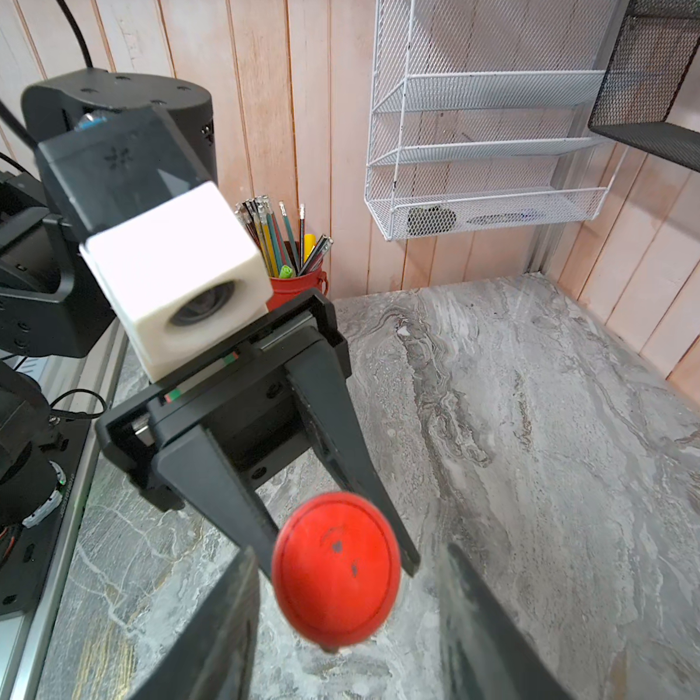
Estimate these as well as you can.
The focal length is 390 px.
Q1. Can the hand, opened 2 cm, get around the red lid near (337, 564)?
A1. no

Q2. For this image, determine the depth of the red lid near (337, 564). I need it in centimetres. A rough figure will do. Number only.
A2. 10

